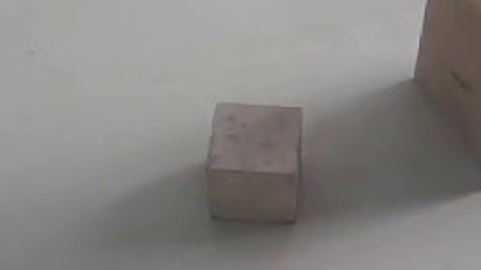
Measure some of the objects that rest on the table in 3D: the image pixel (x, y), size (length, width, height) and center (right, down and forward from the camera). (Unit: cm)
- small beige cube: [255, 151]; [4.0, 3.9, 4.0]; [0.7, 1.6, 40.8] cm

